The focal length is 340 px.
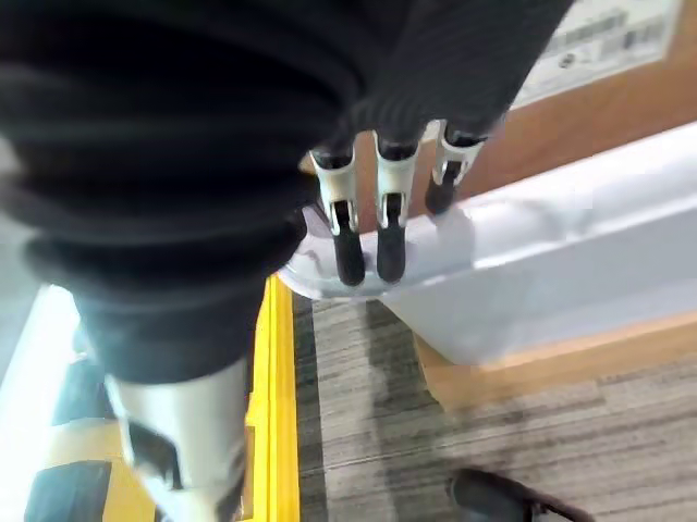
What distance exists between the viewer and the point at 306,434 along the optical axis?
2.245 feet

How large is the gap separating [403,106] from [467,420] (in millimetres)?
627

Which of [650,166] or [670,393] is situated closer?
[650,166]

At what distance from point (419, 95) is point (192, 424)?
92 millimetres

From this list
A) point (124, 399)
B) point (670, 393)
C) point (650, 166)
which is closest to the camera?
point (124, 399)

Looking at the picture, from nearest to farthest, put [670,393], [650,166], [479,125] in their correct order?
[479,125]
[650,166]
[670,393]

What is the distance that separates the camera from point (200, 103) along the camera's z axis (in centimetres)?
4.9

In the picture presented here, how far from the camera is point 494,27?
68 mm

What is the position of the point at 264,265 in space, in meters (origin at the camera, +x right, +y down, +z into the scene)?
(-0.014, -0.002, 0.069)

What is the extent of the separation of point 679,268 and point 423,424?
1.729 ft

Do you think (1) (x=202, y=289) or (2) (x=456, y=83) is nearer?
(1) (x=202, y=289)

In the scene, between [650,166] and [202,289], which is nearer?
[202,289]

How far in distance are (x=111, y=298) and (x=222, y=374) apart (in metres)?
0.026

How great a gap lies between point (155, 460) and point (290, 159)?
0.236ft

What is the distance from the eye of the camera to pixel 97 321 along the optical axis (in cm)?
6.0

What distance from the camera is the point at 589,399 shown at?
1.782 feet

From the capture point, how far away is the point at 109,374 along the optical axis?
0.068 metres

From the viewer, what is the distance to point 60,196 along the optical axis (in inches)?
2.01

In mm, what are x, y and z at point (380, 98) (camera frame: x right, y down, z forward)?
(12, -42, 81)

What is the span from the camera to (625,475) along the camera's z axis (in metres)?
0.491

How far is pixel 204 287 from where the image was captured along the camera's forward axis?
61 mm

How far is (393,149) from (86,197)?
0.097m

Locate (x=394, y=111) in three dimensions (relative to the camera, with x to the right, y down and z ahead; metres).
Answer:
(0.016, -0.042, 0.087)
